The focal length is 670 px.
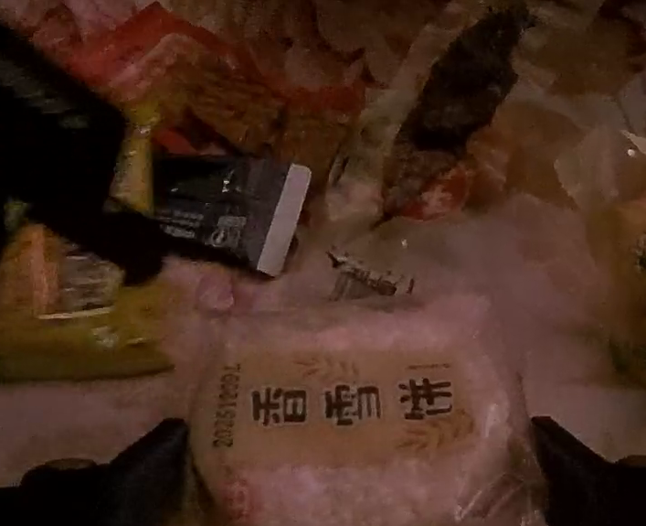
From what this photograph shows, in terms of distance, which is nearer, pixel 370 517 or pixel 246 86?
pixel 370 517

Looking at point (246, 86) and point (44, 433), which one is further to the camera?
point (246, 86)

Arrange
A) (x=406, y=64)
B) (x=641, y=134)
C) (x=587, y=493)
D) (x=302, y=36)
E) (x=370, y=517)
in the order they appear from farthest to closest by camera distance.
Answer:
(x=302, y=36) → (x=641, y=134) → (x=406, y=64) → (x=370, y=517) → (x=587, y=493)

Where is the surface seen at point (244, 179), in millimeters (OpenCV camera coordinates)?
(-27, -28, 228)

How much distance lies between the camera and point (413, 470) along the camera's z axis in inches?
5.13

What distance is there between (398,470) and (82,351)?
0.308ft

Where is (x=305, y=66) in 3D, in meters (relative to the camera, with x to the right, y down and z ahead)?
(-0.008, -0.086, 0.287)

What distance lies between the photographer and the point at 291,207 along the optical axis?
223 millimetres

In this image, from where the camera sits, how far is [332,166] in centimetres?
24.0

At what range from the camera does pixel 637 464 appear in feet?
0.30

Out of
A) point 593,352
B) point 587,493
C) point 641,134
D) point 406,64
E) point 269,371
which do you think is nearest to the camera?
point 587,493

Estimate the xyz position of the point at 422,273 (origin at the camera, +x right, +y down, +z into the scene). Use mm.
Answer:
(29, 3, 194)

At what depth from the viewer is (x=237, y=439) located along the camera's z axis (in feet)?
0.45

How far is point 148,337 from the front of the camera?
18.1 cm

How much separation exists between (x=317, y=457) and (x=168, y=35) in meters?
0.22

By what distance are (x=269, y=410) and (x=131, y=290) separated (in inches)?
2.67

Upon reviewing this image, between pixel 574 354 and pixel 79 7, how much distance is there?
28.9 cm

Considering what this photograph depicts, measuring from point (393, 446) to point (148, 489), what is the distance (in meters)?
0.05

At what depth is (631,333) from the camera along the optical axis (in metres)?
0.15

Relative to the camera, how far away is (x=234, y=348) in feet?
0.51

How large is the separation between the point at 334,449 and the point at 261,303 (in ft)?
0.25

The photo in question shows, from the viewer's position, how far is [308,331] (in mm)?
160

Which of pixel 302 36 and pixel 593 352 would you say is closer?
pixel 593 352
